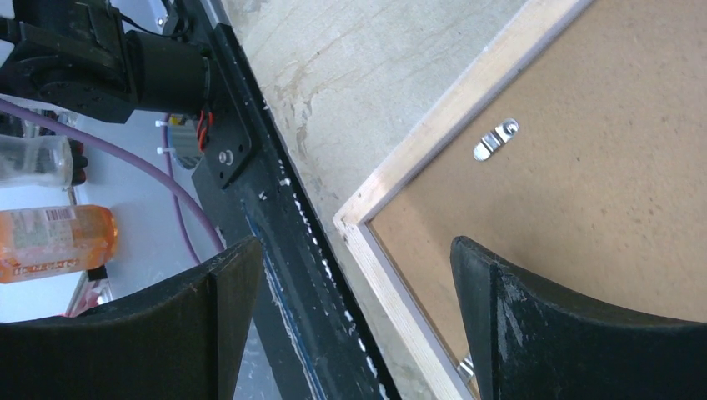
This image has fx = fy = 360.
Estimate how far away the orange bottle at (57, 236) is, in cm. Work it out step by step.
True size ≈ 9.5 cm
Edges: (55, 207), (60, 273)
Apparent size = √((60 - 55)² + (273 - 207)²) = 66 px
Distance = focal length × true size / apparent size = 360 × 9.5 / 66 = 51.8 cm
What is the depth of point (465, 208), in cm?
17.7
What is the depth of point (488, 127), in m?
0.166
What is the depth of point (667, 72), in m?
0.126
